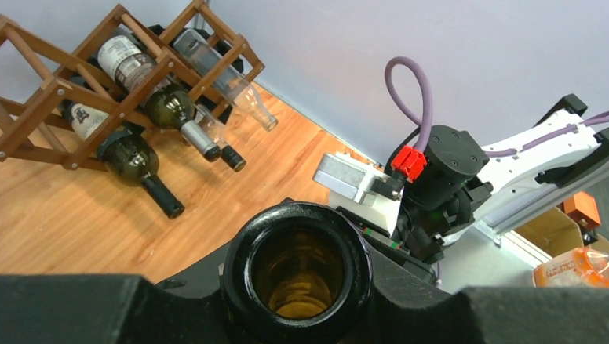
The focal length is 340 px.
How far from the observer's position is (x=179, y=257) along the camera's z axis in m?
0.565

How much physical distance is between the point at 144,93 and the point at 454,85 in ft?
2.132

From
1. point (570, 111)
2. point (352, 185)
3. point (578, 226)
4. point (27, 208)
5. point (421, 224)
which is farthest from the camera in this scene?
point (578, 226)

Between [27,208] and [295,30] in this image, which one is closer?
[27,208]

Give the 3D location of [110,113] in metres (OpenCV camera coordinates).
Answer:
(-0.282, -0.085, 0.490)

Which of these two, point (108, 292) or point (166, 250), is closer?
point (108, 292)

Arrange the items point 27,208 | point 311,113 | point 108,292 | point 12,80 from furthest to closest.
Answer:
point 311,113, point 12,80, point 27,208, point 108,292

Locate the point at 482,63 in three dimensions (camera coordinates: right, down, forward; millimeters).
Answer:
(383, -233, 729)

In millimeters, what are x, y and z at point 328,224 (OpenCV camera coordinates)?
(6, 12, 79)

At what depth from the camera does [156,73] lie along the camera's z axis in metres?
0.487

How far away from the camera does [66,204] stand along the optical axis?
1.788ft

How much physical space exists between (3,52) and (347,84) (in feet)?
2.267

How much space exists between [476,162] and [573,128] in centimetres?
22.7

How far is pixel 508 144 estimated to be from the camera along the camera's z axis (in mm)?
402

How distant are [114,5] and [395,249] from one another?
746 millimetres

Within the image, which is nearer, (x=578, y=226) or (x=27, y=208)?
(x=27, y=208)

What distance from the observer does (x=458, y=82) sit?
0.772 m

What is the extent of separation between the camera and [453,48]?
73.6 centimetres

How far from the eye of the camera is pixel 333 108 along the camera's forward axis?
955 millimetres

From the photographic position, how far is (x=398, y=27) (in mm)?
759

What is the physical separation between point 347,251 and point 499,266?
995mm

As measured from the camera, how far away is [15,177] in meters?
0.540

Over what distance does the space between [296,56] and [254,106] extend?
0.340m
